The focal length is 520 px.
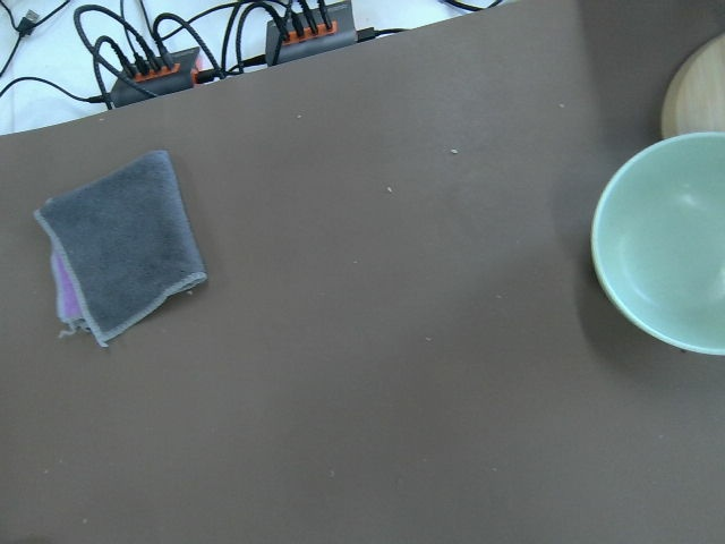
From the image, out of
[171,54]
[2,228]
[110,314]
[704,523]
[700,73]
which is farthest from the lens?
[171,54]

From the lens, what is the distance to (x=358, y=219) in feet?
1.335

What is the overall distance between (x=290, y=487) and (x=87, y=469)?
0.169 meters

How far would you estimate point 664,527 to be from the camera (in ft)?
1.096

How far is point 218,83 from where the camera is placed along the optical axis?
0.451 m

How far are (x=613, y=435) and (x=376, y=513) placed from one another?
0.170 meters

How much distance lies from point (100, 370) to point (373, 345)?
0.227 metres

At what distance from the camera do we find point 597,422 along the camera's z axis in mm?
352

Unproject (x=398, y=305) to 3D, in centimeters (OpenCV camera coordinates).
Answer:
(2.6, 2.6, 39.0)

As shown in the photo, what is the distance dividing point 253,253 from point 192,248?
49 mm

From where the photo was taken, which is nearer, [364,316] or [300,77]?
[364,316]

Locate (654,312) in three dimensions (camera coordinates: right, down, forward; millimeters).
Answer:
(188, 27, 339)

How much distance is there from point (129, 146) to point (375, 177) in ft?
0.727

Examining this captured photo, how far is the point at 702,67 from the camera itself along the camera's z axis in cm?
36.5

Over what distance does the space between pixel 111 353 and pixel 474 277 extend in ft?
0.975

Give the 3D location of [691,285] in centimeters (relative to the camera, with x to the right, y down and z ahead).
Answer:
(21.7, 1.0, 34.7)

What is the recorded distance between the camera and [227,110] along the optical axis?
0.445m

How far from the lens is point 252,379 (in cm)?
40.2

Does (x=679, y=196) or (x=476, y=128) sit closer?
(x=679, y=196)

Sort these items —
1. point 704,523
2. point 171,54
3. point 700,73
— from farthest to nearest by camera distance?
point 171,54, point 700,73, point 704,523

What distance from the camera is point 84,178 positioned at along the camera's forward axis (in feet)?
1.512

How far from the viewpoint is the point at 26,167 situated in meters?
0.475

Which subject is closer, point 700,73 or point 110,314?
point 700,73
